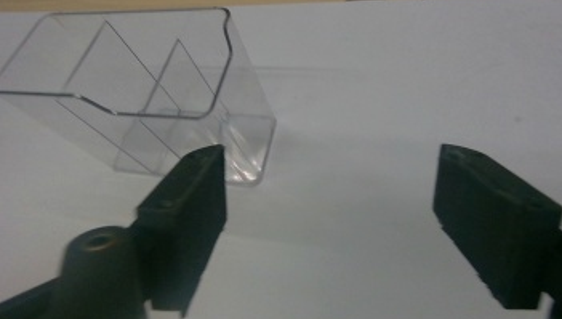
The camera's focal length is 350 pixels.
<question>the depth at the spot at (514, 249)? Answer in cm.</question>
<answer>6.7</answer>
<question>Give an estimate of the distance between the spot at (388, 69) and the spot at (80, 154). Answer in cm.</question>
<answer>26.3</answer>
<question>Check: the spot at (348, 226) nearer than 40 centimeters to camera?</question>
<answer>yes</answer>
